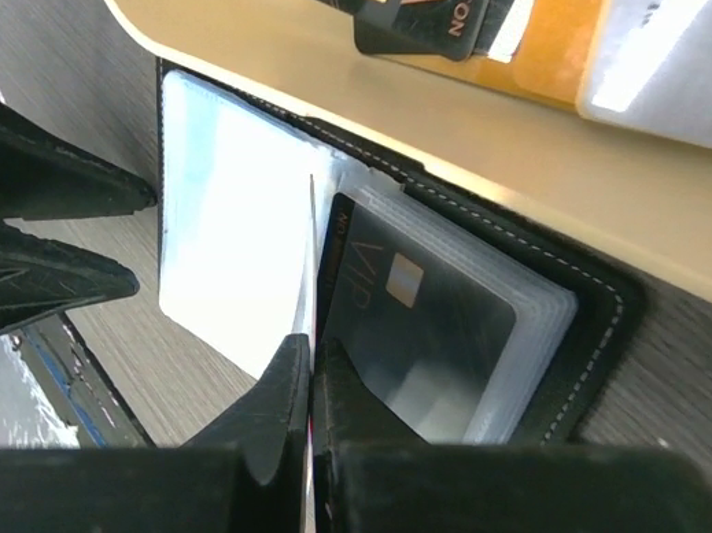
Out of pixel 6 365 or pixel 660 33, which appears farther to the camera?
pixel 6 365

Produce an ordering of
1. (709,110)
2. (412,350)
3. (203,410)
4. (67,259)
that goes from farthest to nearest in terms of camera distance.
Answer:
1. (203,410)
2. (67,259)
3. (412,350)
4. (709,110)

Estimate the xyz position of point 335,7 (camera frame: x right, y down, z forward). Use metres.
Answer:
(-0.005, -0.056, 0.129)

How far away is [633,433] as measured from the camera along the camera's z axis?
0.125 metres

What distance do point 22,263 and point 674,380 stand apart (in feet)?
0.604

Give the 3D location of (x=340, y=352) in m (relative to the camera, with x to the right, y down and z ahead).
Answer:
(-0.003, 0.019, 0.129)

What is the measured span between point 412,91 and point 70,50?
194 millimetres

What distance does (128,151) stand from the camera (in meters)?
0.235

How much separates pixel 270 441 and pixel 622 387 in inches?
3.10

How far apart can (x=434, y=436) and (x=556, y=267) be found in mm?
51

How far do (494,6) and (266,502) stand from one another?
9.4cm

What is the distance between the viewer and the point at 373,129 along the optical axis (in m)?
0.090

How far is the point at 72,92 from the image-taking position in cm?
25.3

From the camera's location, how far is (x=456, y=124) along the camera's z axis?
0.097 m

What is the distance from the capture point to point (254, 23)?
5.27 inches

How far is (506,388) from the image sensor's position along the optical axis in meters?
0.124

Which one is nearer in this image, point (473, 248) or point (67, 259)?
point (473, 248)

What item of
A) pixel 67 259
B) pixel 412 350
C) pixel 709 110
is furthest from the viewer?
pixel 67 259

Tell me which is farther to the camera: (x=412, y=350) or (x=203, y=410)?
(x=203, y=410)

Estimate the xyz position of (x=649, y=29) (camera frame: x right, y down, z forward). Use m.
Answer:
(0.043, -0.035, 0.089)

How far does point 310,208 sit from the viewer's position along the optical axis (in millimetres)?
155

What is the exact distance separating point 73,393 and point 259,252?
11.03 inches

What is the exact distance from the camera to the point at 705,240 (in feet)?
0.238
